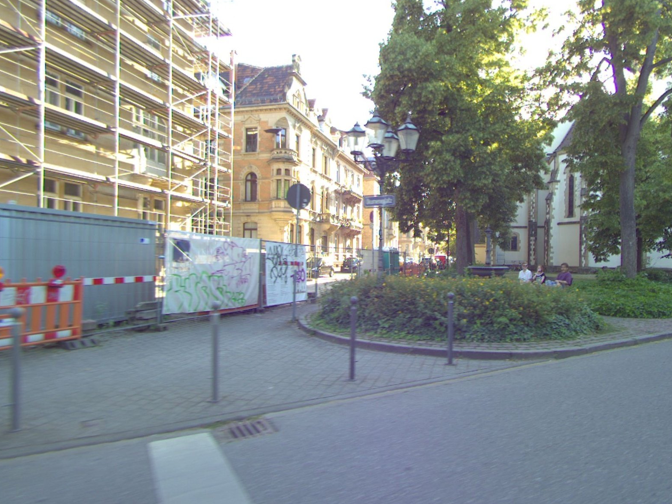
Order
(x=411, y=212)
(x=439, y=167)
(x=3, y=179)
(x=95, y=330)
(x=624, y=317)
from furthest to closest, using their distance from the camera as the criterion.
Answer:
1. (x=411, y=212)
2. (x=3, y=179)
3. (x=439, y=167)
4. (x=624, y=317)
5. (x=95, y=330)

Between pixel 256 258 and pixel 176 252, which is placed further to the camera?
pixel 256 258

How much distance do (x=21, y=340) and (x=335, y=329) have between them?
16.1 ft

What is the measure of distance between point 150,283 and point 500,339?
7724mm

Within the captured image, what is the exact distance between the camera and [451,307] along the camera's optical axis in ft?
24.5

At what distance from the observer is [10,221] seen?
7191 millimetres

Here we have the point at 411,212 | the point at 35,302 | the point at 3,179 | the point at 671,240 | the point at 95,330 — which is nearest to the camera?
the point at 35,302

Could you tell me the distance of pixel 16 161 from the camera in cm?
1460

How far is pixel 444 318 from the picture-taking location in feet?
20.6

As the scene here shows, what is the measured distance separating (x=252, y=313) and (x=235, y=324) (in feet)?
6.63

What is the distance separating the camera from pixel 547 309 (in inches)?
320

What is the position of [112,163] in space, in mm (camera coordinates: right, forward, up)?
(-9115, 18018, 3467)

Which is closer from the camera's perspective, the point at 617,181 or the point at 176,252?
the point at 176,252

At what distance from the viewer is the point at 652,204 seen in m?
19.1

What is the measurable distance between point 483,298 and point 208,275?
614 centimetres

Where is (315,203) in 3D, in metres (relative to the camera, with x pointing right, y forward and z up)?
(-2.06, 43.95, 4.78)

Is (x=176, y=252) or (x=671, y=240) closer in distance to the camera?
(x=176, y=252)

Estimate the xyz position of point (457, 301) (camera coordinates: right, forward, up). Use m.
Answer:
(2.31, 7.89, -0.90)

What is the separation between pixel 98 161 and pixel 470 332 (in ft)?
59.9

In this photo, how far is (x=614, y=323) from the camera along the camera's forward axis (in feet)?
30.2

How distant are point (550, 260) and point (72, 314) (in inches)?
1744

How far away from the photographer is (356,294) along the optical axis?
9.13 meters

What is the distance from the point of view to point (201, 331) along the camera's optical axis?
863cm
